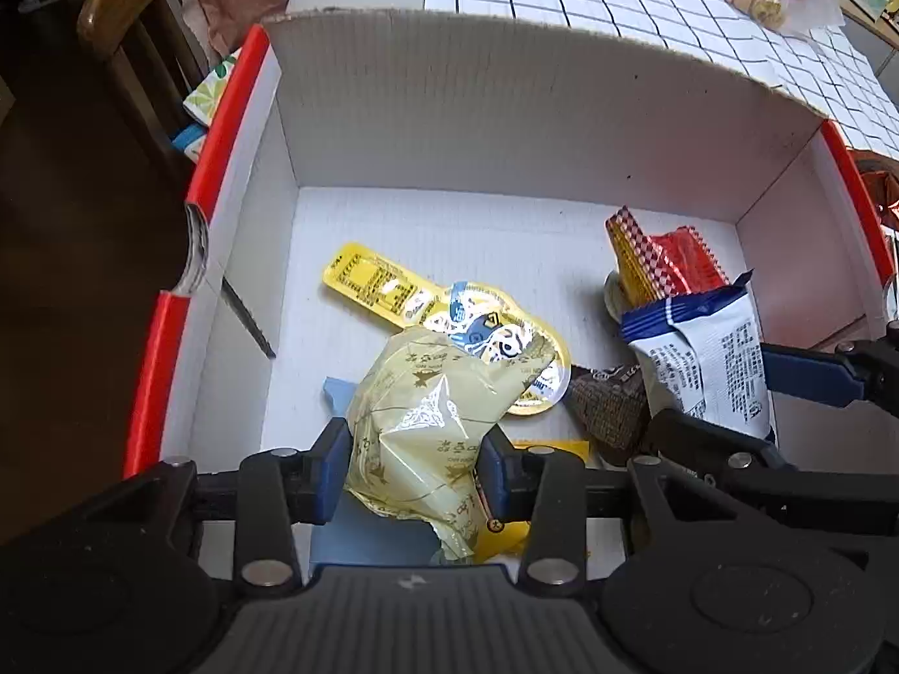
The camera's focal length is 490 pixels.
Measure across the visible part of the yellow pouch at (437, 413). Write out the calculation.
Actual size ≈ 5.4 cm
Edges: (396, 519), (463, 350)
Apparent size = √((463 − 396)² + (519 − 350)²) = 182 px
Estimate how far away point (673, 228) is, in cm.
25.4
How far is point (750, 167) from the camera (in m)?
0.212
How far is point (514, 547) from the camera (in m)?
0.170
